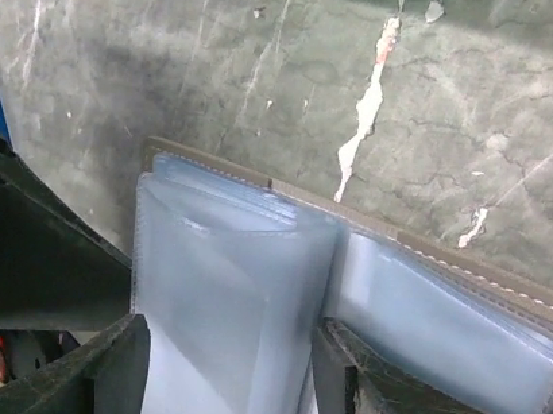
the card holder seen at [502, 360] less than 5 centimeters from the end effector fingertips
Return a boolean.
false
